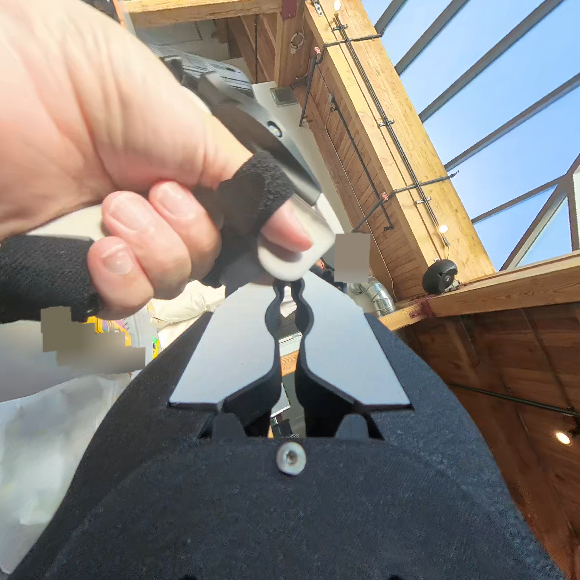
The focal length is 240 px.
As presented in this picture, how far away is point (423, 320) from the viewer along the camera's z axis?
147.85 inches

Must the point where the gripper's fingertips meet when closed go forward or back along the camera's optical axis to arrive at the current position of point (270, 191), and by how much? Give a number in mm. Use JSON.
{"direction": "back", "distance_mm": 50}

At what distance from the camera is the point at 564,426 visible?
7.716ft

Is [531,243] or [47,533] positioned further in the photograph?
[531,243]

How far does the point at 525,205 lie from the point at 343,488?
4.115 m

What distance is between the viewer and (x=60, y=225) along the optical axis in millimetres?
81

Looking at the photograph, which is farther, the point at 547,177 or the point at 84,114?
the point at 547,177

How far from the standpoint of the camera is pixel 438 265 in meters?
2.619

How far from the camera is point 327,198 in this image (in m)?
4.470

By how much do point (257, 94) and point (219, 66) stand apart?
5722 mm

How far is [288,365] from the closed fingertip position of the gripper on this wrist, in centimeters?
250.1

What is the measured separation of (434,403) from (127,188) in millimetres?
124

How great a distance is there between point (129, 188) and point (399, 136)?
4.127 m

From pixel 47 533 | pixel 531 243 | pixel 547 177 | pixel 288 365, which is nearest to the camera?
pixel 47 533

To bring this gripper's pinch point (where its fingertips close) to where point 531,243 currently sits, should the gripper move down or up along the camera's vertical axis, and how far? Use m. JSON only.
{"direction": "up", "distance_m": 0.547}

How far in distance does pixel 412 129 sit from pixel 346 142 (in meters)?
1.165

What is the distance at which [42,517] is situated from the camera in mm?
174

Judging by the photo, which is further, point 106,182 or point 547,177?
point 547,177

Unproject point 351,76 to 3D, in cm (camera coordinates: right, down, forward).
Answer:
(85.7, -297.9, 339.2)

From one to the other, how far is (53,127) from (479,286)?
9.176 ft

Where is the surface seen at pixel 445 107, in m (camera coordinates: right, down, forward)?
(2.173, -2.559, 3.409)

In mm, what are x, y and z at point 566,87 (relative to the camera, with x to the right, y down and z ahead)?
(2753, -2011, 2420)

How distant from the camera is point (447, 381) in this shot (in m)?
3.701

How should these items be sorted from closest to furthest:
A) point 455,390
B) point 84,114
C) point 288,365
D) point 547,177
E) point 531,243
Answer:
1. point 84,114
2. point 288,365
3. point 547,177
4. point 531,243
5. point 455,390

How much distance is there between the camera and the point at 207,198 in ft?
0.349

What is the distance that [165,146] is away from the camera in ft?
0.269

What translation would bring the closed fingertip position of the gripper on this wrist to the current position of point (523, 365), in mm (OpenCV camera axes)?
(2458, 806, 2416)
